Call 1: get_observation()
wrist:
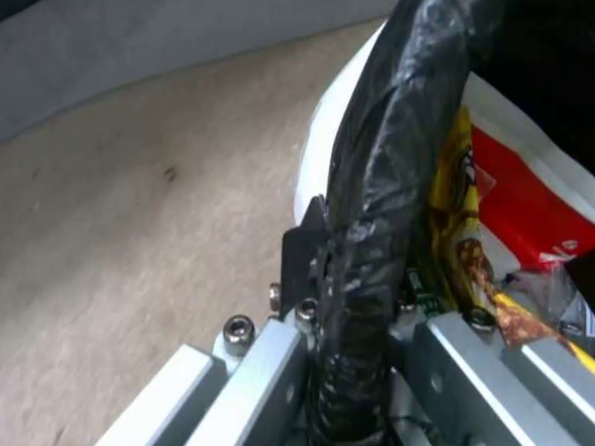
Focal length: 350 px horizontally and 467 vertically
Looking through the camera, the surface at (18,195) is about 48cm away.
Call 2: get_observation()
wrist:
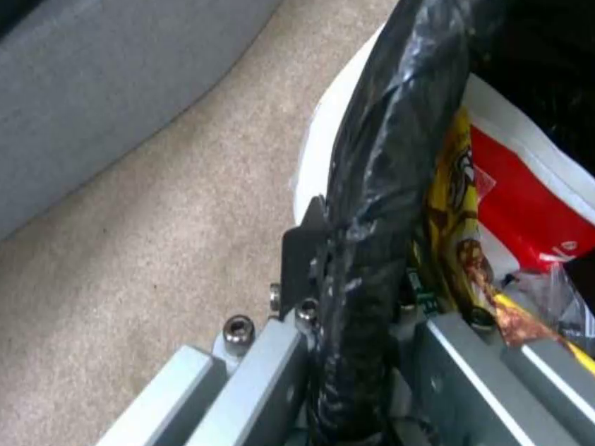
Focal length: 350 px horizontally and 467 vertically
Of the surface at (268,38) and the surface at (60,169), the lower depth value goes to the surface at (60,169).
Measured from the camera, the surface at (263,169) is 41cm away.
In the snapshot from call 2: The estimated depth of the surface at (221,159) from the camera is 42cm.
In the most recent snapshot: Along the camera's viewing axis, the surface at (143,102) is 41cm out.
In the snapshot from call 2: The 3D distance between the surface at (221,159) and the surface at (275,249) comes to 11cm.
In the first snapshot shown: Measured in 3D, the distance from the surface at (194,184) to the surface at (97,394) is 22cm.
